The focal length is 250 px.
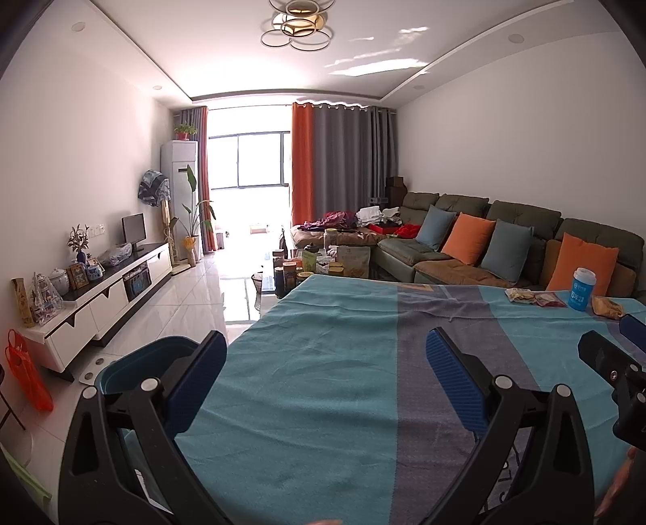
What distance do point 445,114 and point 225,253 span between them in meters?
3.385

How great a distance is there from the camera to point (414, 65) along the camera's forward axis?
6.167 feet

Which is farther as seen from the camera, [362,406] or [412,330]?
[412,330]

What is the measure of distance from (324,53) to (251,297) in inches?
96.53

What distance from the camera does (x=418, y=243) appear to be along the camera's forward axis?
6.874 feet

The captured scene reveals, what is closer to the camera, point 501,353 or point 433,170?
point 501,353

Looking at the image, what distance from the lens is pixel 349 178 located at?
11.305 ft

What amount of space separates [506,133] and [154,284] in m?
3.424

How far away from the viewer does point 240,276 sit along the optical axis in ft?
8.139

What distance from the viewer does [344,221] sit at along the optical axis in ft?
9.006

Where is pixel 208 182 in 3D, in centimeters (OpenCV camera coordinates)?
(-170.4, -108.0, 309.9)

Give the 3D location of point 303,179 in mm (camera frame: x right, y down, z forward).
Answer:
(-346, -1114, 3361)

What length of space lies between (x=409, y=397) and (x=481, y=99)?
2.499 m

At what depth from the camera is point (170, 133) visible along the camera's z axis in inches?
107.21

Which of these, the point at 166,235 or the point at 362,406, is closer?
the point at 362,406

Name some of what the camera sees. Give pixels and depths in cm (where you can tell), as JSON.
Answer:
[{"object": "orange bag", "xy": [26, 371]}, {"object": "white TV cabinet", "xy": [108, 295]}, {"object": "dark teal bin", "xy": [133, 370], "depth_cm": 28.3}, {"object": "cluttered coffee table", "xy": [318, 262]}]

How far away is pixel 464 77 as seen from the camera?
169.2 cm

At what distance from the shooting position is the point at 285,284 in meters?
1.093
